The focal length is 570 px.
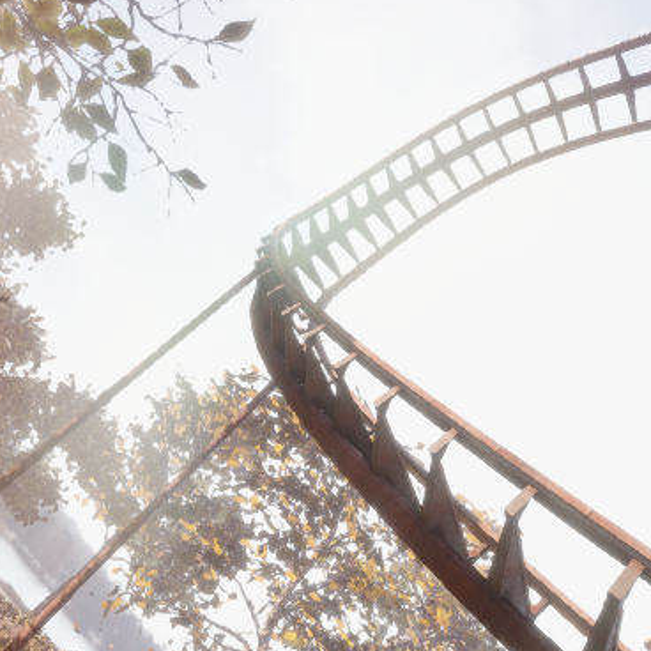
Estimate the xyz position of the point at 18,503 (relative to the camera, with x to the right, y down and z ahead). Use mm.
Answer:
(-31056, 17602, 56538)

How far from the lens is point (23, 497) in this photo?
181 feet

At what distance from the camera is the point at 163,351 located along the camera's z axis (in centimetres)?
964

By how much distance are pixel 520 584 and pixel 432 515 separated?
101cm

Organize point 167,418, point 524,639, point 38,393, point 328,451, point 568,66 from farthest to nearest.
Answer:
point 167,418 > point 38,393 > point 568,66 > point 328,451 > point 524,639

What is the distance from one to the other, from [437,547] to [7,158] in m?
77.0

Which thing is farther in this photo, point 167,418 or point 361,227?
point 167,418

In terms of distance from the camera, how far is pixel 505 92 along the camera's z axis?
628 inches

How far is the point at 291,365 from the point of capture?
377 inches

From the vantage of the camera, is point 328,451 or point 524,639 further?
point 328,451

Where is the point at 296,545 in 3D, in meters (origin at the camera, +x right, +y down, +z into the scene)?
(-2.26, 14.19, 40.00)

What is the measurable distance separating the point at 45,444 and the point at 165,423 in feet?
198

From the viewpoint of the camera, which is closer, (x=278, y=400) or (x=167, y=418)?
(x=278, y=400)

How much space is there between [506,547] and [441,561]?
0.87 meters

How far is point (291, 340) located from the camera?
9.40 meters

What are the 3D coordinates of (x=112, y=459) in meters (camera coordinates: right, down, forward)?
(-22.44, 13.58, 59.10)

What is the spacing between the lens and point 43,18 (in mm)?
8059

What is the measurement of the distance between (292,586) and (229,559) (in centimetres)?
898

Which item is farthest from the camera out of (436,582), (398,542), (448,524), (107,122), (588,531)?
(436,582)

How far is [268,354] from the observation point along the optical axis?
1023cm

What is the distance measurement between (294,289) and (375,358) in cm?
258

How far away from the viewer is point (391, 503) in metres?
7.15

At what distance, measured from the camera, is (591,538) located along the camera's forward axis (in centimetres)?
557
